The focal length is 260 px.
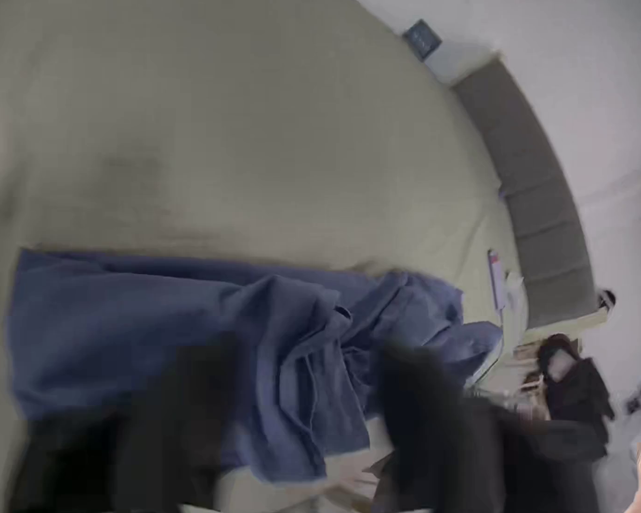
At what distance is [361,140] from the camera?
13.45 inches

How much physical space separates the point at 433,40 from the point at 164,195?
4.146 ft

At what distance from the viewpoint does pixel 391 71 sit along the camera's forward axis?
559 mm

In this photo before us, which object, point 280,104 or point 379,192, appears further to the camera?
point 379,192

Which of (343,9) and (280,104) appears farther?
(343,9)

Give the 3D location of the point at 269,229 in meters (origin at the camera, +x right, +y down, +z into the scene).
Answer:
(-0.041, -0.021, 0.204)

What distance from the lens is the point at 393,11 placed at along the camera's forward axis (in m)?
0.688

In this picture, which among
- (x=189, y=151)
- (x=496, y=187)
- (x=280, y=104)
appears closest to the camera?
(x=189, y=151)

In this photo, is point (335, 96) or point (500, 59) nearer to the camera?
point (335, 96)

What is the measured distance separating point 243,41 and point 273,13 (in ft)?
0.463

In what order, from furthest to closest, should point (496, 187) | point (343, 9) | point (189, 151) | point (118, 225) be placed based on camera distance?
point (496, 187) > point (343, 9) > point (189, 151) > point (118, 225)

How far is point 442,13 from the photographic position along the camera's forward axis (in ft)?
2.198

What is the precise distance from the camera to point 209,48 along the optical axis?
19.1 cm

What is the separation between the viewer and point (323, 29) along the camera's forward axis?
382 millimetres

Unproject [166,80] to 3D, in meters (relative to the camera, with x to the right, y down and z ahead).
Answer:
(-0.126, -0.140, 0.156)

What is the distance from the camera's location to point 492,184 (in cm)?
79.7

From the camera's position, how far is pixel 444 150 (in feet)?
1.951

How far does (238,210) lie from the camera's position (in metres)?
0.189

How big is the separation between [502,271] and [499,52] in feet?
3.608

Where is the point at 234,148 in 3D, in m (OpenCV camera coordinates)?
(-0.071, -0.088, 0.196)

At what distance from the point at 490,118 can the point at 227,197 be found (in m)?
1.177

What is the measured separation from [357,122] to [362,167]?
0.275 feet

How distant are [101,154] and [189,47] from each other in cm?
14.6
